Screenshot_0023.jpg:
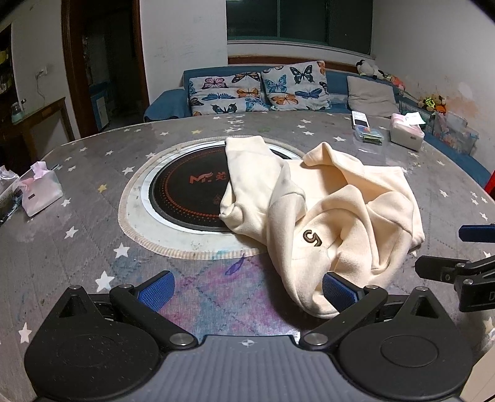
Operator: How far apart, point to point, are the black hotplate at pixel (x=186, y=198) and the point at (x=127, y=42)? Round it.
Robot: approximately 3.9 metres
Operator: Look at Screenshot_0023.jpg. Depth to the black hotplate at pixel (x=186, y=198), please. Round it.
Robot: approximately 0.3 metres
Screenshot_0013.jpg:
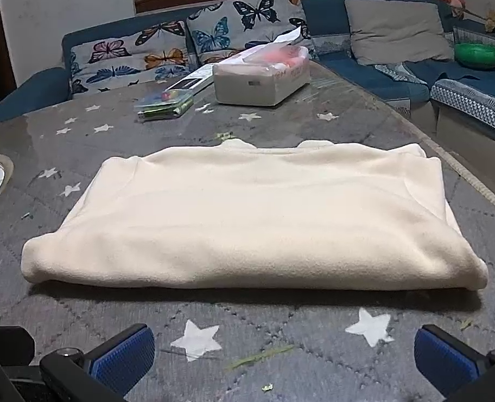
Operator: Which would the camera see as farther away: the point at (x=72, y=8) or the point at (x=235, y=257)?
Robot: the point at (x=72, y=8)
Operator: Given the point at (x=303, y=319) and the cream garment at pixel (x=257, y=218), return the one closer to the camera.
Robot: the point at (x=303, y=319)
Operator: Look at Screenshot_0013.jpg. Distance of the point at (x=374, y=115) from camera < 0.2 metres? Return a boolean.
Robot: false
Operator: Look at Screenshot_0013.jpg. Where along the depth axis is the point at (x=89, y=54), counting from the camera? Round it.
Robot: approximately 1.9 metres
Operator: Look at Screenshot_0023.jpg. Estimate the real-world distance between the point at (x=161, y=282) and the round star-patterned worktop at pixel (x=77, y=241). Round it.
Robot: approximately 0.2 metres
